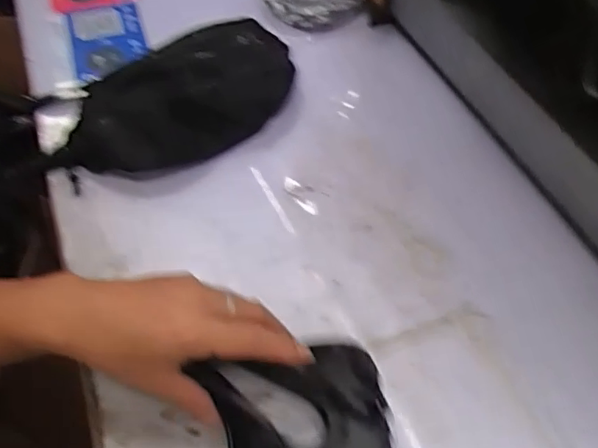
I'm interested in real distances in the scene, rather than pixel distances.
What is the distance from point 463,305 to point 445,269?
0.040m

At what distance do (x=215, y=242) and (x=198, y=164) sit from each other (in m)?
0.105

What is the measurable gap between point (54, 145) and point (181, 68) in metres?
0.178

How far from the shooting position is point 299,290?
1.749ft

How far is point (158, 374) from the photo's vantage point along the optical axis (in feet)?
1.324

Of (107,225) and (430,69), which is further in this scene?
(430,69)

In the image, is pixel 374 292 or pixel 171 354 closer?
pixel 171 354

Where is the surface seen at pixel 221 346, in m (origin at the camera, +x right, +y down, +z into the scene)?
(-0.054, 0.085, 0.401)

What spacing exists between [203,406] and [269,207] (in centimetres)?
23.0

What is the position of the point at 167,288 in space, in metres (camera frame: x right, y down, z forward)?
(-0.096, 0.047, 0.420)

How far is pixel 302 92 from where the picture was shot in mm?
675

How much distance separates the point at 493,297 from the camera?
1.719ft

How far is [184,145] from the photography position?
23.81 inches

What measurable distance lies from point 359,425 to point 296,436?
0.050 m

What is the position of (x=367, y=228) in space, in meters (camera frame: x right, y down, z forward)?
(0.068, 0.004, 0.569)

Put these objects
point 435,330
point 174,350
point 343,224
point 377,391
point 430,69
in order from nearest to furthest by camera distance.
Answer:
point 174,350 < point 377,391 < point 435,330 < point 343,224 < point 430,69

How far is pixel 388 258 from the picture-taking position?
21.75 inches

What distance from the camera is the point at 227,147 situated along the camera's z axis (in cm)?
62.3

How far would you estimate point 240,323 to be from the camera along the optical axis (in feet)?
1.352

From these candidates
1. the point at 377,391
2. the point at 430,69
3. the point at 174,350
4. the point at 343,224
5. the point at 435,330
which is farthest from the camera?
the point at 430,69

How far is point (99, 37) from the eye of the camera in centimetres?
76.8
